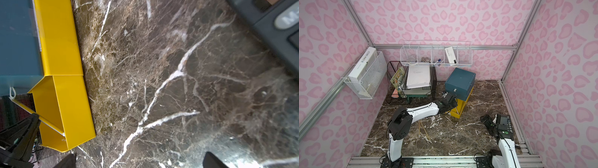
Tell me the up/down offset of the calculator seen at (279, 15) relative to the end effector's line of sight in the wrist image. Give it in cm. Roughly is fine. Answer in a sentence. In the eye-in-hand camera, the up/down gap between the gripper's aim and the calculator seen at (279, 15) is 9cm up.
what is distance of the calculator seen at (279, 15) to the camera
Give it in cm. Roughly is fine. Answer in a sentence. From the viewpoint of this photo, the calculator seen at (279, 15) is 8cm away.
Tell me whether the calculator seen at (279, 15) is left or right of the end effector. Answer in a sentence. For alignment with the calculator seen at (279, 15), the direction of travel is right.
